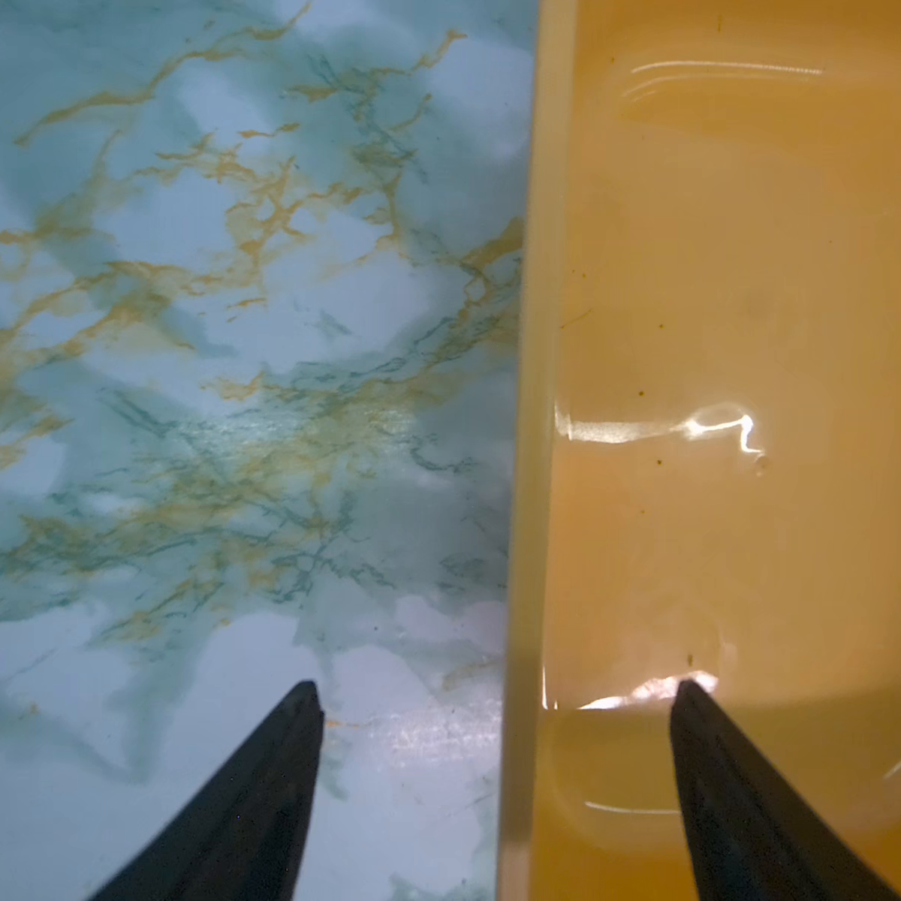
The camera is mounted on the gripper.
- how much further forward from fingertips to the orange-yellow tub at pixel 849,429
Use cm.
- 6.9 centimeters
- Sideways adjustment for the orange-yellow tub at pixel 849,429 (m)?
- Right 0.106 meters
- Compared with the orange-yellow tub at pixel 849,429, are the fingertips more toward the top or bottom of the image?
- Bottom
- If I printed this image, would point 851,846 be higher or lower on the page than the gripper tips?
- Lower
